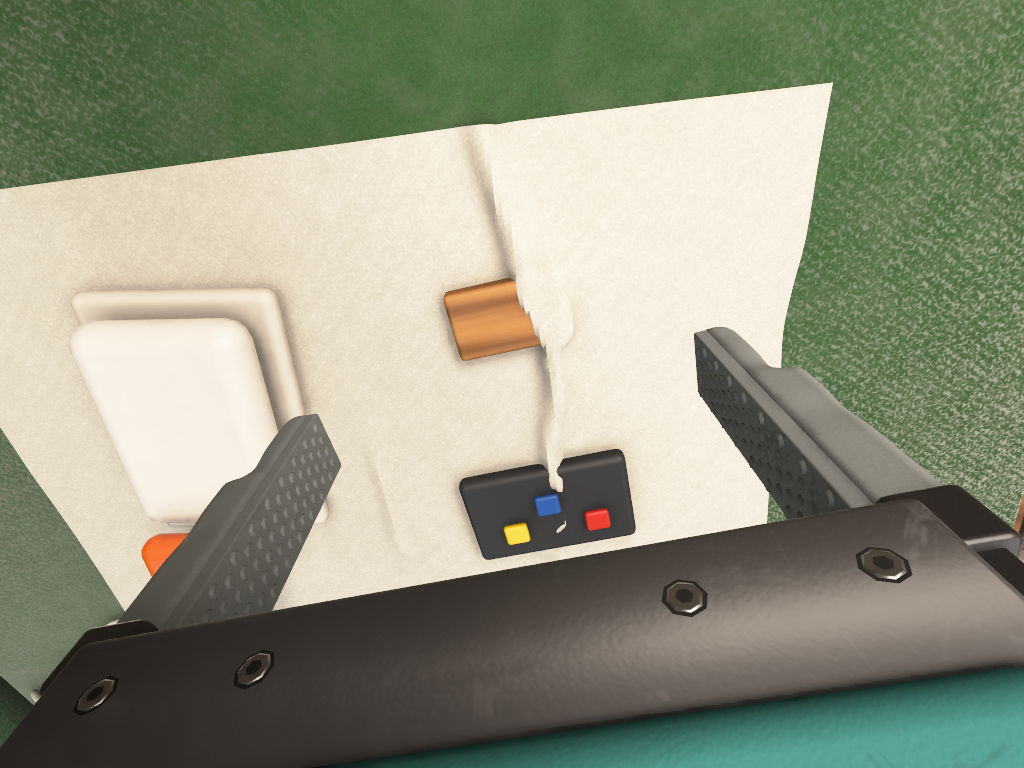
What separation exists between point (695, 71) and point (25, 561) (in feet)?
3.53

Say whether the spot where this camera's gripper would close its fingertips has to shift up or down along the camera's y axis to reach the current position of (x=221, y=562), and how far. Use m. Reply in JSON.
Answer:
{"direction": "down", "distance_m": 0.030}

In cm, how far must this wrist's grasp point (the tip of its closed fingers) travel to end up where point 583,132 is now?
43.0

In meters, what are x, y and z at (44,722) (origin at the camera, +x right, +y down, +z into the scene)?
(-0.055, 0.040, 0.061)

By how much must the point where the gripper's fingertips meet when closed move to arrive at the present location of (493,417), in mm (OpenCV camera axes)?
(-22, 37, 492)

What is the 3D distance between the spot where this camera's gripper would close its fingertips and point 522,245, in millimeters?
400

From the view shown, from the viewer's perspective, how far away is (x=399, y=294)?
56.9 cm

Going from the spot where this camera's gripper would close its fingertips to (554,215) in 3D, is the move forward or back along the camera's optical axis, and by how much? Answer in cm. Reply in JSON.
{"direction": "forward", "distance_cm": 37.9}

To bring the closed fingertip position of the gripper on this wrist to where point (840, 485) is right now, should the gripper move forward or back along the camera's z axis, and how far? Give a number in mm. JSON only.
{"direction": "back", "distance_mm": 71}

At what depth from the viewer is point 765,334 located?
0.60 m

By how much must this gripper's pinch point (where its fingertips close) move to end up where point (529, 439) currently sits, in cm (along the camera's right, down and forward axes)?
(2.4, 6.5, 50.3)

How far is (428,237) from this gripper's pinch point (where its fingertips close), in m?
0.43

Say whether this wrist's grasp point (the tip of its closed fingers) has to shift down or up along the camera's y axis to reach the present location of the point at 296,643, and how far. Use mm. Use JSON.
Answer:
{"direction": "down", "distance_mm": 26}

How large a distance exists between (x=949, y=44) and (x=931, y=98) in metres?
0.04

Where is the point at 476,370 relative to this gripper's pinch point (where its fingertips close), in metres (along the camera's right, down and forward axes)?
(-0.041, -0.022, 0.462)

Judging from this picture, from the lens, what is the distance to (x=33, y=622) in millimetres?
814

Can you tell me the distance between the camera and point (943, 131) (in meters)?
0.50

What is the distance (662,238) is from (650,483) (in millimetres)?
328

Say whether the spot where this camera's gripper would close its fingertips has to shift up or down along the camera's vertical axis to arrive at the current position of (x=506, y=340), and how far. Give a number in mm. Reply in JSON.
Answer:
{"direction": "up", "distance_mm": 54}

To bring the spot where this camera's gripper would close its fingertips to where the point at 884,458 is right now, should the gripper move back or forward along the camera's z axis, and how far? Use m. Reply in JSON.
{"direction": "back", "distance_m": 0.069}
